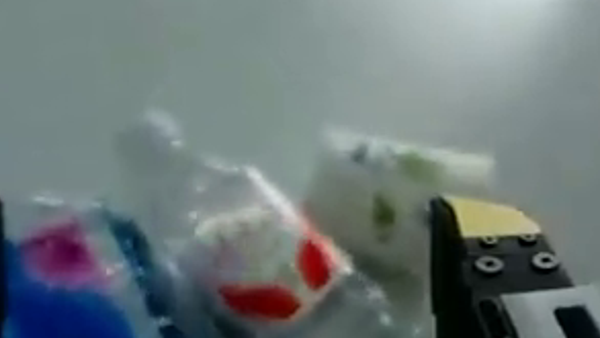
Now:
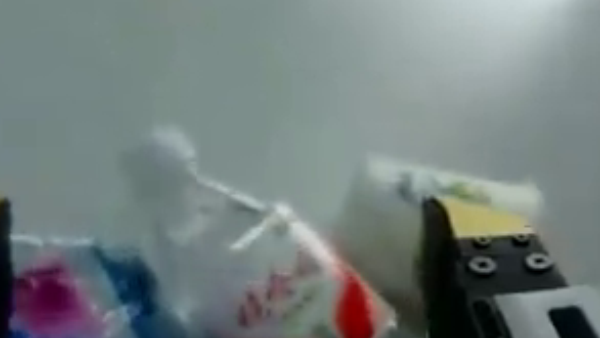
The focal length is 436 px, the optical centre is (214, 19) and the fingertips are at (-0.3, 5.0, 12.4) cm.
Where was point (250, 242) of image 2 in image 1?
[222, 201]
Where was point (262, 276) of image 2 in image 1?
[233, 229]
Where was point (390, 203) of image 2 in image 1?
[348, 169]
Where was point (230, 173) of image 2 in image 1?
[214, 152]
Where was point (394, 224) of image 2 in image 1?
[352, 186]
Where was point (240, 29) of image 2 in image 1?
[226, 30]
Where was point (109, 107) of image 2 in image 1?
[107, 100]
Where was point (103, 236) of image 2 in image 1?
[110, 201]
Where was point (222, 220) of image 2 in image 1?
[201, 183]
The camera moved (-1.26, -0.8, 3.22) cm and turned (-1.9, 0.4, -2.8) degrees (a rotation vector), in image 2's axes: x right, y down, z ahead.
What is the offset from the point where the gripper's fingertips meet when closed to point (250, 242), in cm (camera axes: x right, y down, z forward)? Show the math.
Same point in image 1: (222, 201)
Lens distortion: too large to triangulate
Depth by eye ≈ 12.9 cm
Right of the camera ≈ 1.2 cm
Down from the camera ≈ 7.3 cm
From the fingertips = (right, down, depth) - fingertips = (1.2, 7.3, 12.9) - (-0.3, 5.0, 12.4) = (1.5, 2.3, 0.5) cm
Between the fingers? no
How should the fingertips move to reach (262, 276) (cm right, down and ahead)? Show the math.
Same point in image 1: (233, 229)
Lens distortion: too large to triangulate
Depth by eye ≈ 11.9 cm
Right of the camera ≈ 1.5 cm
Down from the camera ≈ 8.1 cm
From the fingertips = (right, down, depth) - fingertips = (1.5, 8.1, 11.9) - (-0.3, 5.0, 12.4) = (1.8, 3.1, -0.5) cm
Between the fingers? no
